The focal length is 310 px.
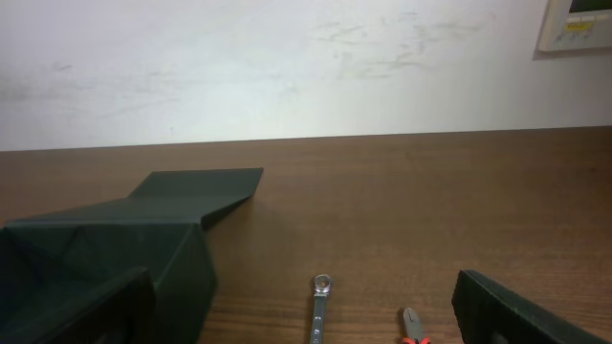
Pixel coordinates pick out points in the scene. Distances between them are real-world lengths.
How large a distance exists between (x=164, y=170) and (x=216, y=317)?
0.35 meters

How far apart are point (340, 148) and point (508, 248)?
0.32m

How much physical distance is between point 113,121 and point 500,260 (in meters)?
0.74

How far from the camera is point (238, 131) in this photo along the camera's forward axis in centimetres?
65.5

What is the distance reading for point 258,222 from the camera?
0.42 m

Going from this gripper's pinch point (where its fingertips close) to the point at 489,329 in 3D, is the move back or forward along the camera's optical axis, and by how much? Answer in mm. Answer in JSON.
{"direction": "back", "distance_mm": 17}

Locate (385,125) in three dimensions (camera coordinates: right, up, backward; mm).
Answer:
(166, 91, -622)

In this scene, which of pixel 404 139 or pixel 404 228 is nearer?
pixel 404 228

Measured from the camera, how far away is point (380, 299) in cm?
30.7

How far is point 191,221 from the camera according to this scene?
11.51 inches

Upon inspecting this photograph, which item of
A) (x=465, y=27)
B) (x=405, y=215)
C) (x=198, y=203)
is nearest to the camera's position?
(x=405, y=215)

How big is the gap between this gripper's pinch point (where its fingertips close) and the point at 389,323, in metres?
0.23

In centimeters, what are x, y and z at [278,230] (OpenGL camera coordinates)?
(-3.2, -7.8, -40.5)

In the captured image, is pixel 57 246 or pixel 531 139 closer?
pixel 57 246

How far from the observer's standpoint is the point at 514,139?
0.57 meters

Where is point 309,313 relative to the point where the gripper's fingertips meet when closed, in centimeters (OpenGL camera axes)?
(0.6, -10.5, -20.6)

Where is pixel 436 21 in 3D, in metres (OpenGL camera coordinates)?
(0.226, 0.253, -0.521)

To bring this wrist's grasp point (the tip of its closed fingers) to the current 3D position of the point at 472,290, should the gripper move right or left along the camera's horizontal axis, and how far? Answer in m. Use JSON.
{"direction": "right", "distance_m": 0.047}

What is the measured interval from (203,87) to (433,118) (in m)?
0.46

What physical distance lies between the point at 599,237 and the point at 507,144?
237 mm

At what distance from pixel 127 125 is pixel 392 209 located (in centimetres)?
57.9

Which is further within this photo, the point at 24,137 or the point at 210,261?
the point at 24,137

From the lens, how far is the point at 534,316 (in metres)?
0.06

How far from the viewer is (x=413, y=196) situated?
0.44m

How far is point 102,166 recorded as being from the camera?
60.4cm

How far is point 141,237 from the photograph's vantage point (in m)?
0.31

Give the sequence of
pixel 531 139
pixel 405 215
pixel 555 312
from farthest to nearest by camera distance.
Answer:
pixel 531 139 → pixel 405 215 → pixel 555 312
